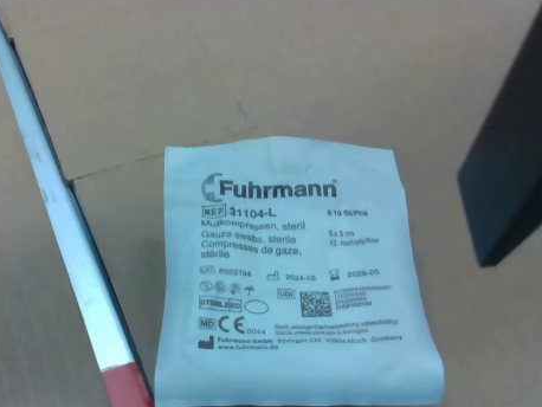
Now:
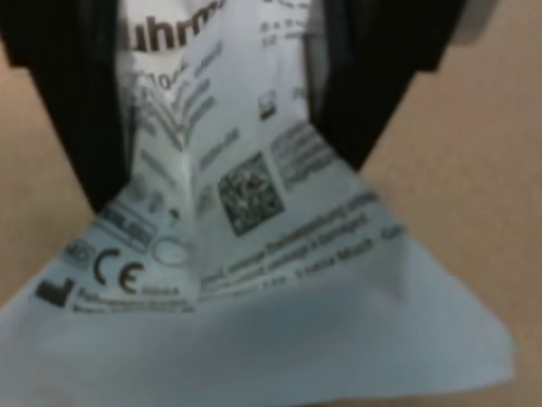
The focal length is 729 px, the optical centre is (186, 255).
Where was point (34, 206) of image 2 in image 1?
[160, 253]
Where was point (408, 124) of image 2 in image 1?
hidden
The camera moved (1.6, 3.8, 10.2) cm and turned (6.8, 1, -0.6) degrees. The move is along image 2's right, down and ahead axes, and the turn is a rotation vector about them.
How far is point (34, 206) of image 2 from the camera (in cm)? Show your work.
Same point in image 1: (160, 253)
Lens distortion: small
With the camera's turn undone = (160, 253) rotated by (-6.8, -1, 0.6) degrees = (147, 340)
Disparity in y = 340 - 206 = 134 px
Pixels from centre = 340 - 255 = 85 px
Depth = (focal length * move down - pixels from centre * move ahead) / disparity = (729 * 3.8 - 85 * 10.2) / 134 = (2770.2 - 867) / 134 = 1903.2 / 134 = 14.2 cm
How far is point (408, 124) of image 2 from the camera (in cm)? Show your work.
Same point in image 1: hidden, so can't triangulate
Depth by eye: about 16.0 cm
